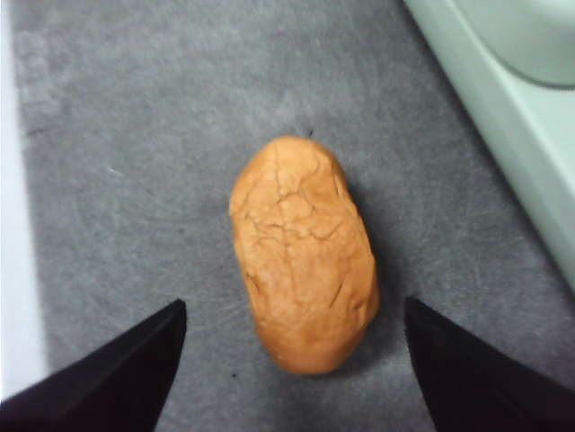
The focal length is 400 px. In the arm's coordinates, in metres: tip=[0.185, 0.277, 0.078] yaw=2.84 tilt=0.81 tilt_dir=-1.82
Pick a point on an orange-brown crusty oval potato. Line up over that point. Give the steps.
Orange-brown crusty oval potato: at (303, 252)
Where the gripper would land: (299, 318)
Offset right in the image ~ 0.001 m
Offset up in the image ~ 0.021 m
Image right, in the arm's axes = (cos(yaw), sin(yaw)) = (cos(2.84), sin(2.84)) = (-0.955, 0.297)
Image up, in the arm's axes = (-sin(yaw), cos(yaw)) = (-0.297, -0.955)
Move = offset right * image right + offset up * image up = 0.001 * (-0.955, 0.297) + 0.021 * (-0.297, -0.955) = (-0.007, -0.020) m
New position = tip + move = (0.185, 0.277) + (-0.007, -0.020) = (0.178, 0.257) m
Length of the move = sqrt((-0.007)**2 + (-0.020)**2) = 0.021 m
Already lined up (within 0.02 m)? 0.021 >= 0.02, so no
